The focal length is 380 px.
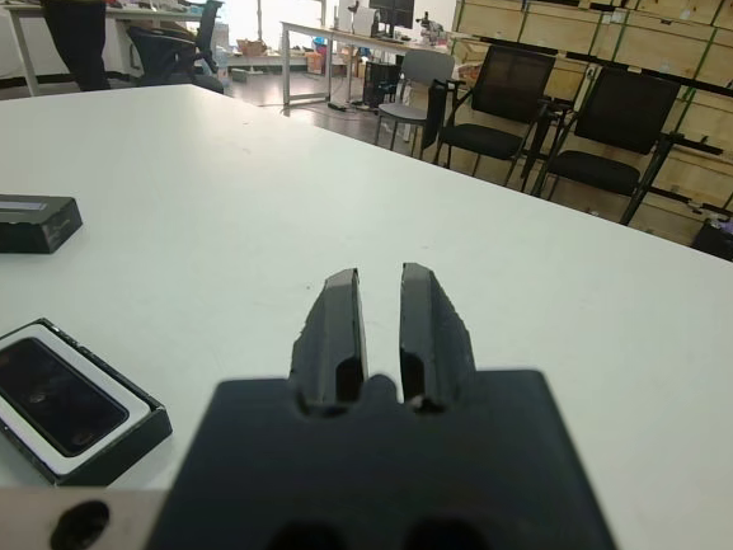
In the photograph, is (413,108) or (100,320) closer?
(100,320)

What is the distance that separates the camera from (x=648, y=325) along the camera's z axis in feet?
1.043

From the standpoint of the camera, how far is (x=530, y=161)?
2.302 meters

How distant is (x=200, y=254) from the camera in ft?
1.091

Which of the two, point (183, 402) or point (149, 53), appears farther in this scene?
point (149, 53)

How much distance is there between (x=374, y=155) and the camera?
2.056 feet

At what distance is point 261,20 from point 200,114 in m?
4.574

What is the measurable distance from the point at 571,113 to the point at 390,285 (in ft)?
7.812

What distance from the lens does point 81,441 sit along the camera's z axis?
0.165 metres

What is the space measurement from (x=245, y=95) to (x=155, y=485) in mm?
4137

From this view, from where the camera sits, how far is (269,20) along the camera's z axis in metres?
4.423

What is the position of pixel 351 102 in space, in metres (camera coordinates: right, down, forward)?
(-0.151, -1.764, 3.952)

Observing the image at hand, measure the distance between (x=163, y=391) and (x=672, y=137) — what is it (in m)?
2.509

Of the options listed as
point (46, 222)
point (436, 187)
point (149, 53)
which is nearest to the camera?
point (46, 222)

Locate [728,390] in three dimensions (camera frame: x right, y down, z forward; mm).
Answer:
(274, 87, 262)

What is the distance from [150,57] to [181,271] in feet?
10.529

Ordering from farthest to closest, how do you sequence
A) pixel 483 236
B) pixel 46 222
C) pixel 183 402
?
pixel 483 236 → pixel 46 222 → pixel 183 402

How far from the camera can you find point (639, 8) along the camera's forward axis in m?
2.059

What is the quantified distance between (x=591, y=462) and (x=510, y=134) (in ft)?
8.211

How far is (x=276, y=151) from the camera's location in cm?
57.9

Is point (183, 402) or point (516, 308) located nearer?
point (183, 402)

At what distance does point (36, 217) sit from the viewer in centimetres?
30.3

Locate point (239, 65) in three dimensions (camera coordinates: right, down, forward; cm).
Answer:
(-134.9, -223.3, 419.8)
